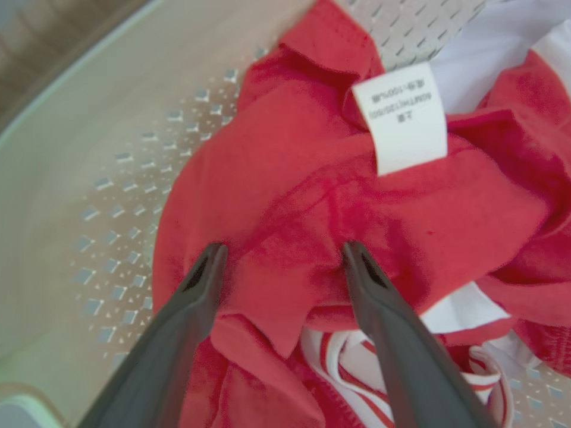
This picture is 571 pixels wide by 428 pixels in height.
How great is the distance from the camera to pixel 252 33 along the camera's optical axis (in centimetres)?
11.0

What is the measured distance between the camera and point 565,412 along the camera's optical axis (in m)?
0.13

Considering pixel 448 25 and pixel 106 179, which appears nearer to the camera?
pixel 106 179

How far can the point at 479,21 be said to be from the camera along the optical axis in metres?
0.14

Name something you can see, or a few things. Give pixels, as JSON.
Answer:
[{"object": "red clothing", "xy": [314, 196]}, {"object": "basket", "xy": [47, 179]}, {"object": "white label tag", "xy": [403, 116]}]

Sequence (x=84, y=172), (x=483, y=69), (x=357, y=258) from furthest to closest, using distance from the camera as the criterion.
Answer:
(x=483, y=69) > (x=84, y=172) > (x=357, y=258)

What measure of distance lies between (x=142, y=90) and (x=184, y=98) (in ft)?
0.06

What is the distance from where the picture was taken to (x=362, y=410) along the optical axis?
0.376 feet

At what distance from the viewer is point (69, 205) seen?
0.368ft

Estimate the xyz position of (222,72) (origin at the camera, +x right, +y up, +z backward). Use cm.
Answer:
(-2.6, 5.7, -11.9)

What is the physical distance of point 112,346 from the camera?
0.12 metres

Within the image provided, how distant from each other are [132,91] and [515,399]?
0.762 ft

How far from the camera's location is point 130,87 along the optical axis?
0.339 ft

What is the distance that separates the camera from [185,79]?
0.12 meters

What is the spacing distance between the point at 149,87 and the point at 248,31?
4.3cm

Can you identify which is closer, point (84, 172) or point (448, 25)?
point (84, 172)

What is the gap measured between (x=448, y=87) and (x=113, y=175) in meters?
0.16

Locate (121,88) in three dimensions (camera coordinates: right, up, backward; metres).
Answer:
(-0.058, 0.044, -0.101)
